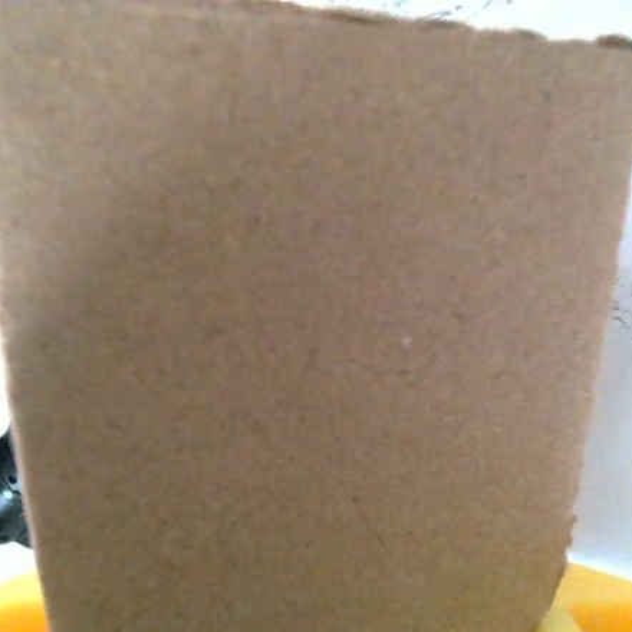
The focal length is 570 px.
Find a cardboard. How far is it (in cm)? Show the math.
Pixel: (302, 244)
Endpoints: (3, 344), (599, 344)
Span in pixels = 599 - 3 = 596 px
Physical span ~ 5.5 cm
Distance from the camera = focal length * physical span / span in pixels = 570 * 5.5 / 596 = 5.3 cm
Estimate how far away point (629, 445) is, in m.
0.151
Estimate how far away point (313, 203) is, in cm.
4.7
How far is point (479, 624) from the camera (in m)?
0.063
